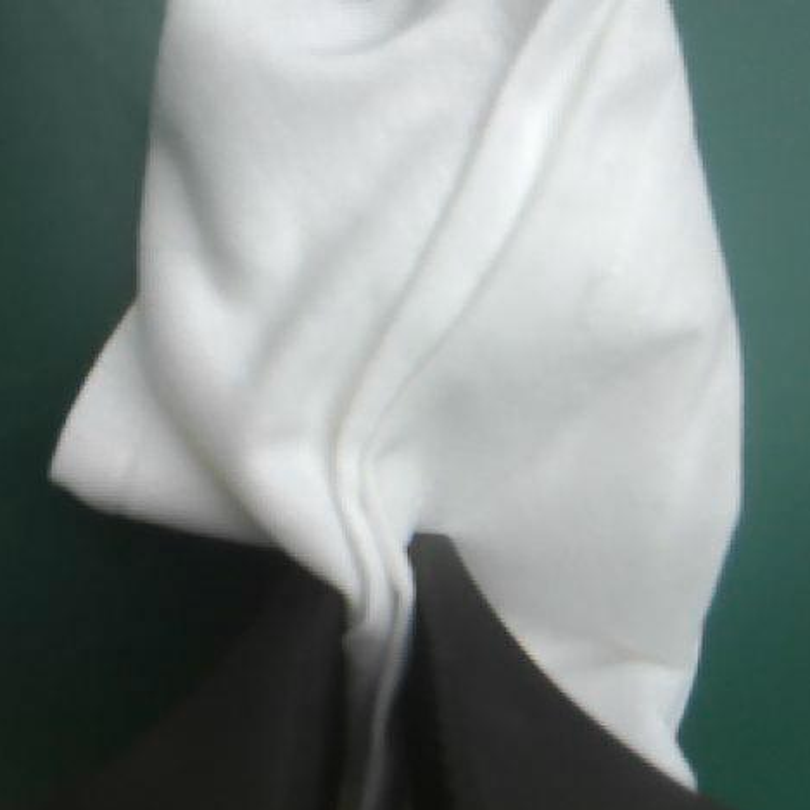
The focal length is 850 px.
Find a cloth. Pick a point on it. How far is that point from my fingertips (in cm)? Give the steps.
Where the fingertips would meet: pixel (384, 596), depth ≈ 12.0 cm
Cloth: pixel (432, 306), depth ≈ 11.8 cm
Ahead = object depth − fingertip depth = 11.8 − 12.0 = -0.2 cm
Right of the fingertips ≈ 0.7 cm
Down from the fingertips ≈ -4.1 cm
Total distance = √(ahead² + right² + down²) = √((-0.2)² + 0.7² + (-4.1)²) = 4.2 cm
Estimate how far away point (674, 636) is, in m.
0.139
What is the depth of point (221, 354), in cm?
11.2
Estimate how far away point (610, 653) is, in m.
0.137
